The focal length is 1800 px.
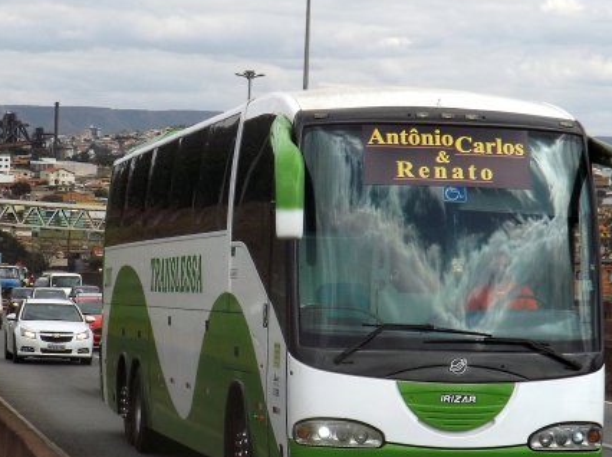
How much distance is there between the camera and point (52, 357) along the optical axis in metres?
39.0

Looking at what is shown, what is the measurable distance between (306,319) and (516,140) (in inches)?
80.3

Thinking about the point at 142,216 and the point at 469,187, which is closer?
the point at 469,187

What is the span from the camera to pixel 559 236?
41.5 ft

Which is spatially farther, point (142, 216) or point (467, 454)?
point (142, 216)

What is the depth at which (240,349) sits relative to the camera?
1413cm

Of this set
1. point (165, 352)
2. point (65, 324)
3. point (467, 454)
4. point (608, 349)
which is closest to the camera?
point (467, 454)

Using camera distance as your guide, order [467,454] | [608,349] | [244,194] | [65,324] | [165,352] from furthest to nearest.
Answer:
[65,324]
[608,349]
[165,352]
[244,194]
[467,454]

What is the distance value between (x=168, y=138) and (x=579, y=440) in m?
7.52

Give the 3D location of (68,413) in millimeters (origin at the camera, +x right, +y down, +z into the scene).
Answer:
(-3237, 2513, 24403)

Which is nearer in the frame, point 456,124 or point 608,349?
point 456,124

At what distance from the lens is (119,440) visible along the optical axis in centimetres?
2035

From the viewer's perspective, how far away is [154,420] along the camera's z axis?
720 inches

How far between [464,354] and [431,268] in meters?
0.65

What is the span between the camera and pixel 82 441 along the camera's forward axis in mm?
19987

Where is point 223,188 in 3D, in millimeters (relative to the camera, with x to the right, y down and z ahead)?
(-704, -337, 15285)

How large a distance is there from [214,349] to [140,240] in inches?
187

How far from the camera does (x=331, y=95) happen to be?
1325cm

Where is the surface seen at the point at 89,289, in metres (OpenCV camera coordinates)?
(-8.37, 2.36, 69.43)

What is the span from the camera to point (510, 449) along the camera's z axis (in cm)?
1221

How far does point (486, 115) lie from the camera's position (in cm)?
1299

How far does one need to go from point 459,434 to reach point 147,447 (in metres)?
7.28

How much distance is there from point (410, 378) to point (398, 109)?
204 cm
